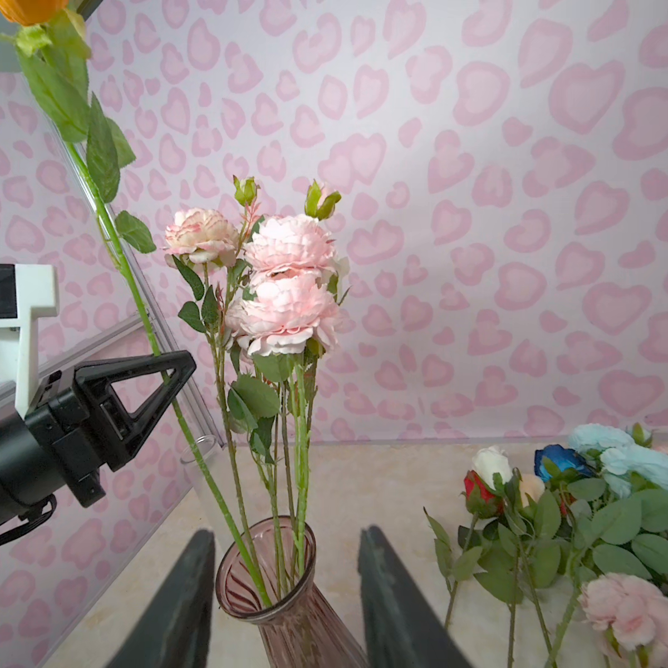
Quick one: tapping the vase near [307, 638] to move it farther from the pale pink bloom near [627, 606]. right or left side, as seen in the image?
right

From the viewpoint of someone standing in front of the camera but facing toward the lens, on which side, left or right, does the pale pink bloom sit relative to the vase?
left

